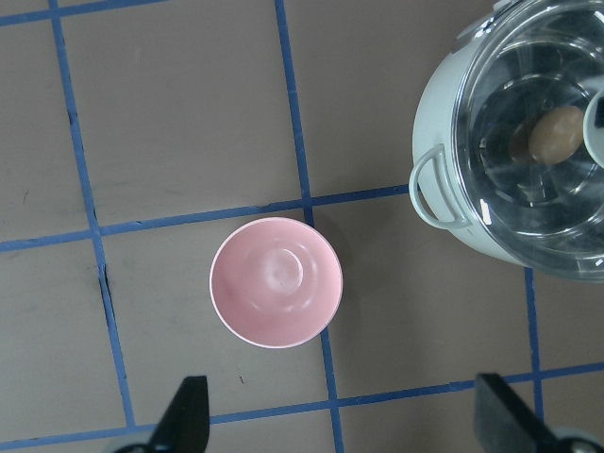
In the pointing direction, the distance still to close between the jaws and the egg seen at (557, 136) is 26 cm.
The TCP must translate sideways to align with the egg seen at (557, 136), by 22 cm to the right.
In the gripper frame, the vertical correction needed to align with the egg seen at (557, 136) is 12 cm up.
